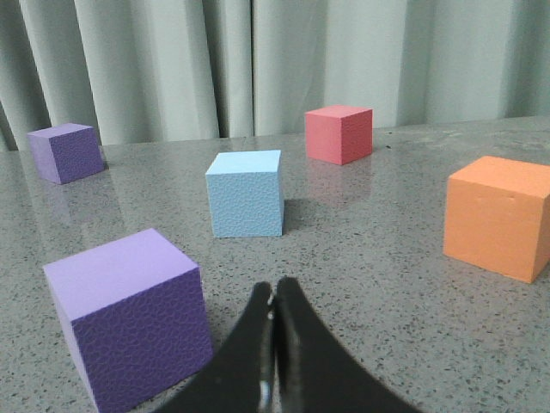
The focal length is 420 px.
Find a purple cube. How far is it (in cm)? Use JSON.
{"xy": [130, 319], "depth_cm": 19.7}
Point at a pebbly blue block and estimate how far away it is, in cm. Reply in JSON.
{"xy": [247, 194], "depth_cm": 35.2}
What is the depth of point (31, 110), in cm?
71.4
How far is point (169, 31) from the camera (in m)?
0.644
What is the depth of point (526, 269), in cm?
27.6
